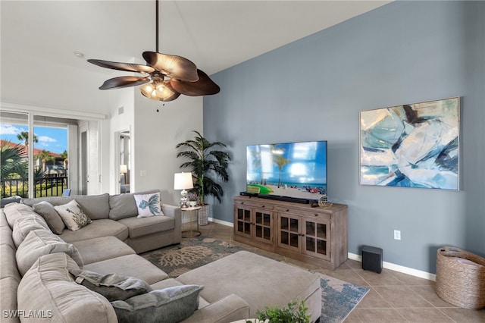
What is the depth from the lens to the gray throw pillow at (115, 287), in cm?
110.1
